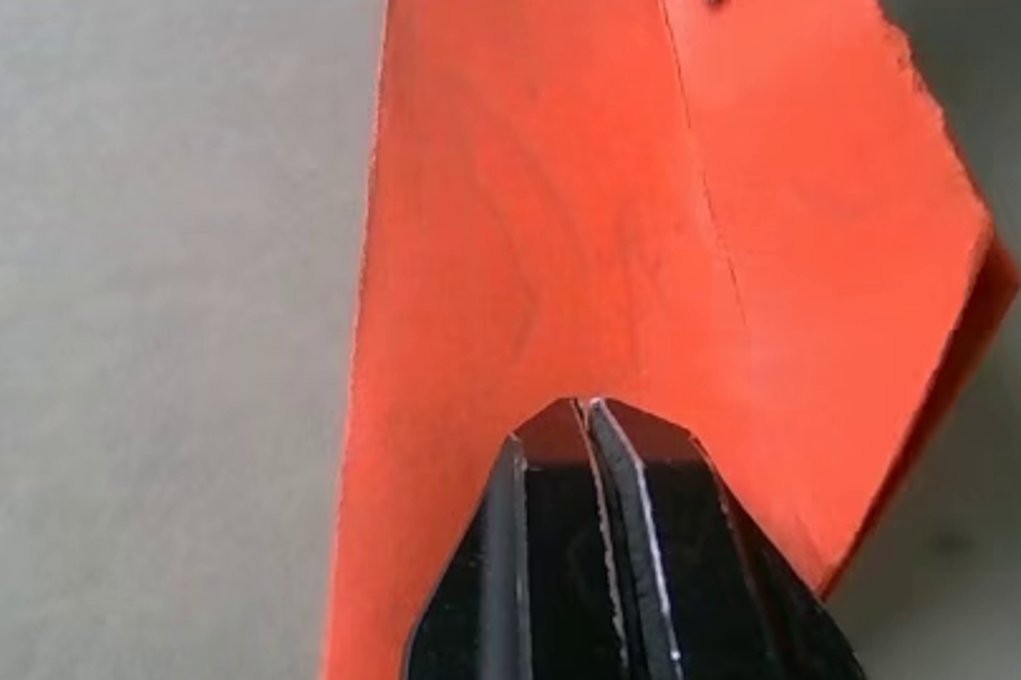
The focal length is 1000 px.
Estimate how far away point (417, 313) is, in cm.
11.4
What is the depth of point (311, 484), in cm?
10.1
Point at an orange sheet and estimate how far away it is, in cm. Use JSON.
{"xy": [656, 195], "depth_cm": 12.6}
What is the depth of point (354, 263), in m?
0.117
